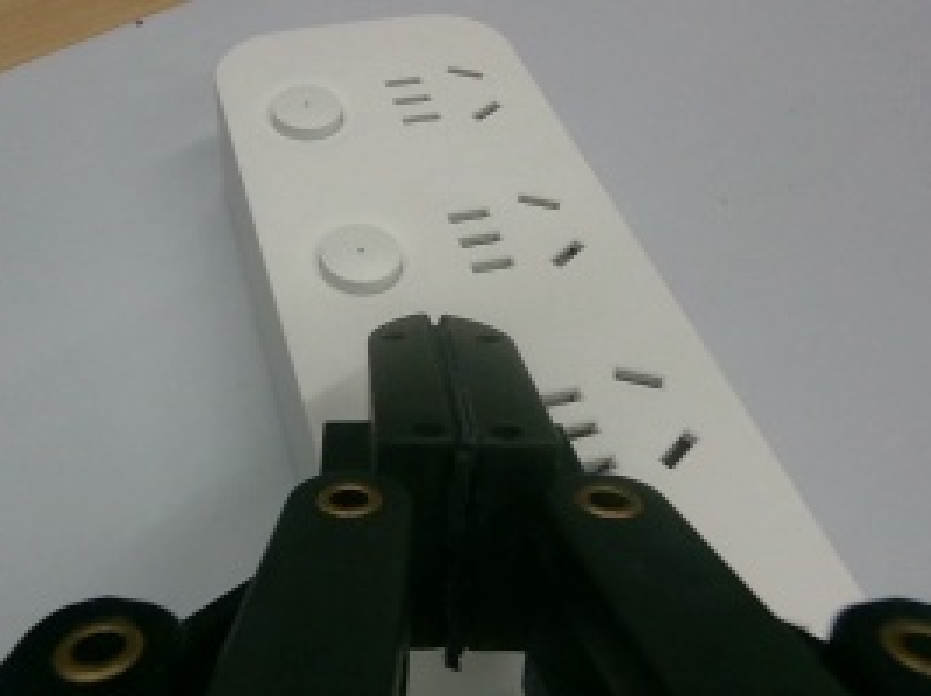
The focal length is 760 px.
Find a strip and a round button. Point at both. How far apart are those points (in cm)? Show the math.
Strip: at (411, 194), depth ≈ 14.4 cm
Round button: at (362, 260), depth ≈ 13.2 cm
Difference in the image plane ≈ 1.8 cm
Depth difference = 14.4 - 13.2 = 1.2 cm
Straight-line distance = √(difference in the image plane² + depth difference²) = √(1.8² + 1.2²) = 2.2 cm
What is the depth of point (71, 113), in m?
0.206
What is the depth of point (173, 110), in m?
0.208
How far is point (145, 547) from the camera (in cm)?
13.7
